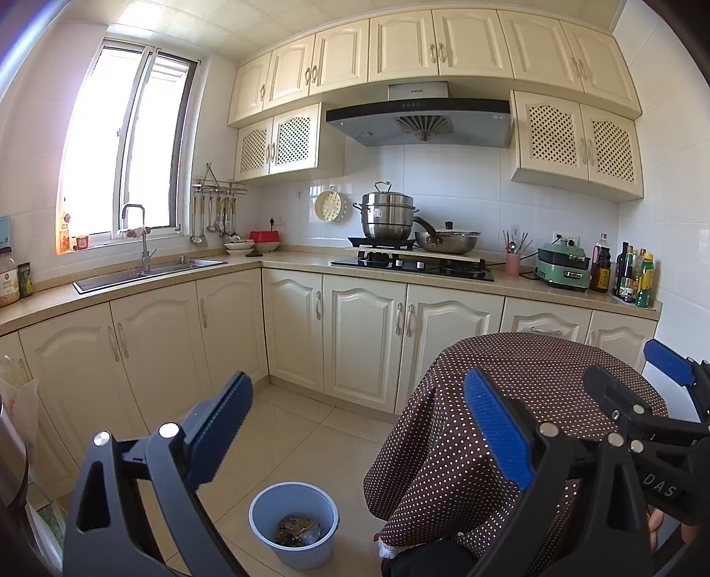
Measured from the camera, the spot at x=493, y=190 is 1.350 m away.
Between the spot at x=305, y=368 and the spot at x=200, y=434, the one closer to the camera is the spot at x=200, y=434.
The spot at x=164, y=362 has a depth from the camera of 0.939 m.
